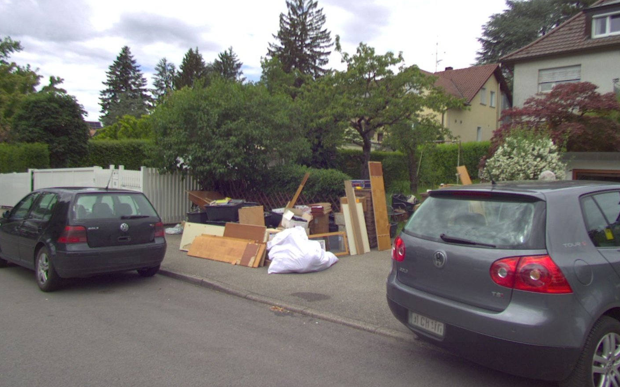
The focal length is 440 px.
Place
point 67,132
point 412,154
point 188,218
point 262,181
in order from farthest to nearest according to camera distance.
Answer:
point 67,132, point 412,154, point 262,181, point 188,218

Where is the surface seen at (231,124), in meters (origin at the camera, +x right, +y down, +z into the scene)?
(-1.78, -1.50, 9.76)

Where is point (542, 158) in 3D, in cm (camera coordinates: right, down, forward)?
(534, -79, 1037)

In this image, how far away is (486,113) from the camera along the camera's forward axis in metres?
38.8

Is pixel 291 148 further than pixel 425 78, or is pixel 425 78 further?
pixel 425 78

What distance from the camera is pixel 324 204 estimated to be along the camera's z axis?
979 cm

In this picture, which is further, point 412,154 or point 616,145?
point 412,154

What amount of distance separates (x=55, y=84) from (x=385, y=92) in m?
36.6

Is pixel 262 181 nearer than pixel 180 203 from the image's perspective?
Yes

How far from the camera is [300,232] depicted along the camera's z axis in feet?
24.5

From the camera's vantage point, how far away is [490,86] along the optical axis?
39076mm

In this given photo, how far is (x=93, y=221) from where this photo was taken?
19.2ft

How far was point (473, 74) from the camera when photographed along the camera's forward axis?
3889 centimetres

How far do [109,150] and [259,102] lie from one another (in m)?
32.5

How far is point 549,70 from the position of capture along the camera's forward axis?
24222 mm

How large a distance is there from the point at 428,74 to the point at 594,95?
15.1 feet

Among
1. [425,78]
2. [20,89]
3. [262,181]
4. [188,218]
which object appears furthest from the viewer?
[20,89]

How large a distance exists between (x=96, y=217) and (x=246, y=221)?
3.05 meters

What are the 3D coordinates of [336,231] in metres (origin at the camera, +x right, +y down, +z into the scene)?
(0.48, 0.68, 8.19)

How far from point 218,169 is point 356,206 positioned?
329 cm

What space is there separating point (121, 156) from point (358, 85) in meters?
31.0

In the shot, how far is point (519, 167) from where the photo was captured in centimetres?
1024

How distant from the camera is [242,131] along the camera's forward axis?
996cm
